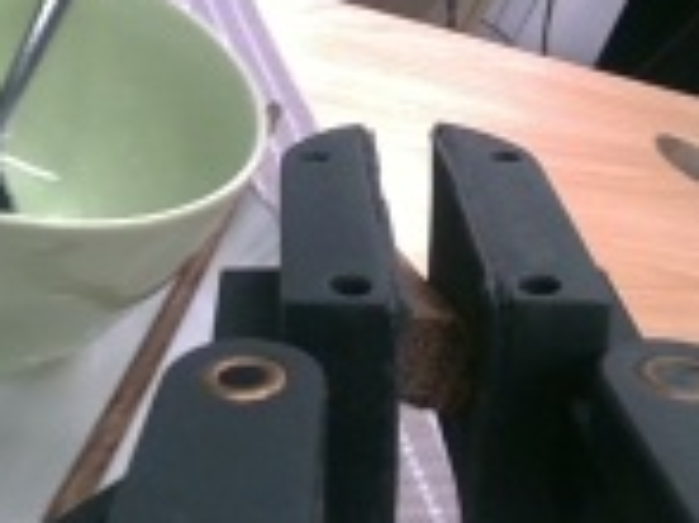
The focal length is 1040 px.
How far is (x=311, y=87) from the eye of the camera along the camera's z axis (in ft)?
1.369

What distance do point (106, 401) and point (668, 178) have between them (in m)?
0.359

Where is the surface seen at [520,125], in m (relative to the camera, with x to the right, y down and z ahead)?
(0.079, -0.064, 0.483)

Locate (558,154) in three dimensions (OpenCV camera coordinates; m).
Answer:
(0.095, -0.050, 0.477)

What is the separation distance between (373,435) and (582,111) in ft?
1.564

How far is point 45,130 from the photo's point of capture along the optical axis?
0.263 metres

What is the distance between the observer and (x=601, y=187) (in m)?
0.471

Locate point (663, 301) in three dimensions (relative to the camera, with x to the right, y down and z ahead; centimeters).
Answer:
(12.1, 1.5, 41.1)

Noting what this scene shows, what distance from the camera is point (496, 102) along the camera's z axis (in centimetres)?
49.5

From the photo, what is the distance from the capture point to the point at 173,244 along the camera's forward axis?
19.4 cm

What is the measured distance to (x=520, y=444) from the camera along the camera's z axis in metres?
0.081

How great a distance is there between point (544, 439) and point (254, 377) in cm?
2.4

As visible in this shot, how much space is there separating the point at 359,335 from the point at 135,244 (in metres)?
0.114

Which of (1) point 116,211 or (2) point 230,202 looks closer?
(2) point 230,202

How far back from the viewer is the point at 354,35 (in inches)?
18.89

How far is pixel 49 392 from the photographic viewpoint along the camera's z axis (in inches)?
9.05

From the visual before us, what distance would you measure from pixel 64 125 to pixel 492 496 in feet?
0.680

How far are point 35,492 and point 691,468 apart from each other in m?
0.172

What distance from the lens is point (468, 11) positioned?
1.801 meters
